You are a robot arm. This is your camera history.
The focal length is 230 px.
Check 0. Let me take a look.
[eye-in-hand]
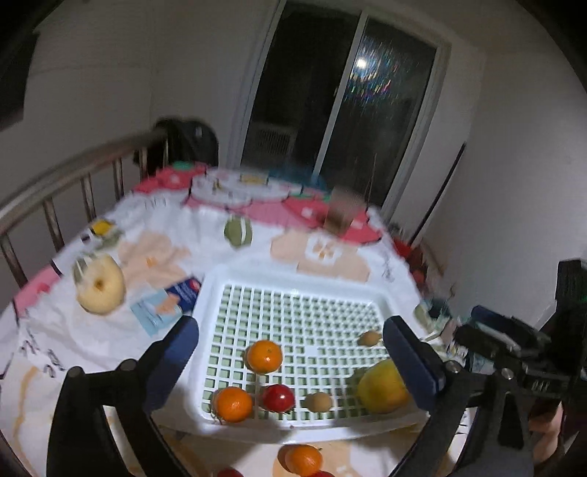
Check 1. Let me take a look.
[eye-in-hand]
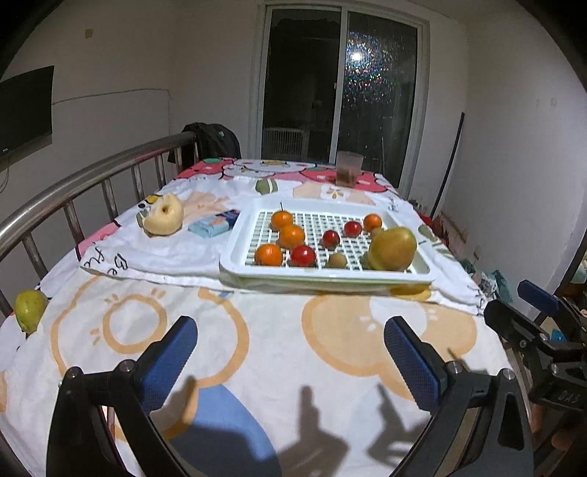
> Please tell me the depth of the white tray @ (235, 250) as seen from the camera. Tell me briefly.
Looks like 12.4 inches.
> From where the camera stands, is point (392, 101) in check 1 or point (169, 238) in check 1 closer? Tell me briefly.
Looks like point (169, 238) in check 1.
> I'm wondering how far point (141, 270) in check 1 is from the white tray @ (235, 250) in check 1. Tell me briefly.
It comes to 6.0 inches.
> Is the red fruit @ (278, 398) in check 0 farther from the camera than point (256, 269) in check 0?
No
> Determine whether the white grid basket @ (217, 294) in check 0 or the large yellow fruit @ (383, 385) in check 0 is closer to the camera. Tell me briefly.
Pretty sure it's the large yellow fruit.
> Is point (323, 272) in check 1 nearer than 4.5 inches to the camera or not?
No
